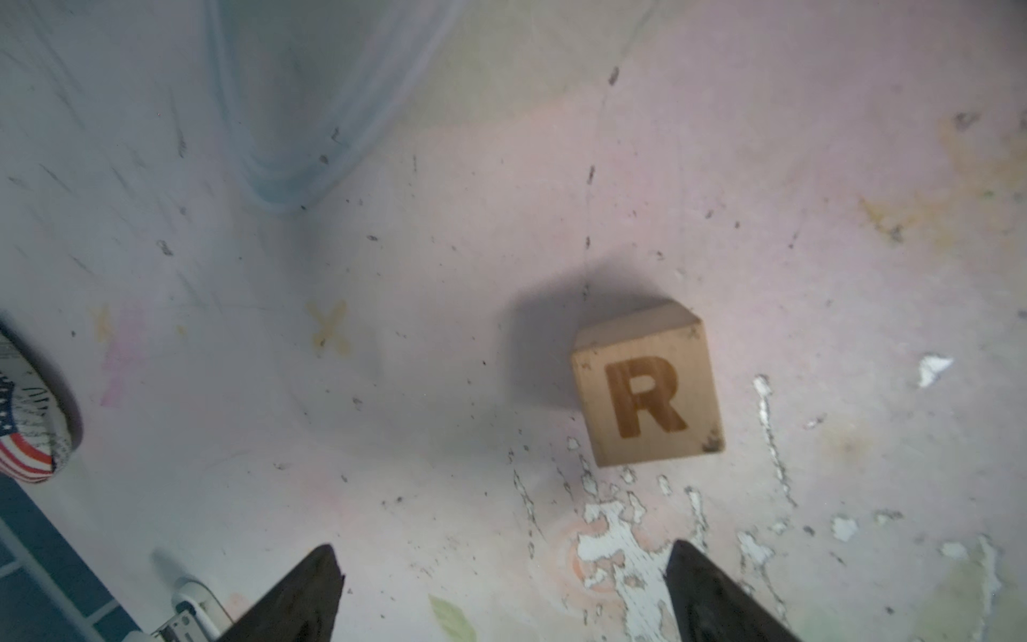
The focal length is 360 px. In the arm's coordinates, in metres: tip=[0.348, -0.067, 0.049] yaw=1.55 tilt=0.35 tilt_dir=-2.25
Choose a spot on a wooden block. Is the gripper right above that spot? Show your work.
Wooden block: at (640, 359)
Where the gripper would land: (531, 464)
Gap right in the picture: about 0.031 m
Gap up in the picture: about 0.048 m
Picture right, in the arm's axes = (cos(yaw), sin(yaw)) = (cos(1.55), sin(1.55)) = (0.021, 1.000)
Picture up, in the arm's axes = (-sin(yaw), cos(yaw)) = (-1.000, 0.021)
Move = gap right * picture right + gap up * picture up = 0.031 * (0.021, 1.000) + 0.048 * (-1.000, 0.021) = (-0.047, 0.032) m
Target = tip + move = (0.348, -0.067) + (-0.047, 0.032) = (0.301, -0.035) m
Distance to move = sqrt((-0.047)^2 + 0.032^2) = 0.057 m
Lined up (within 0.02 m)? 0.057 >= 0.02, so no
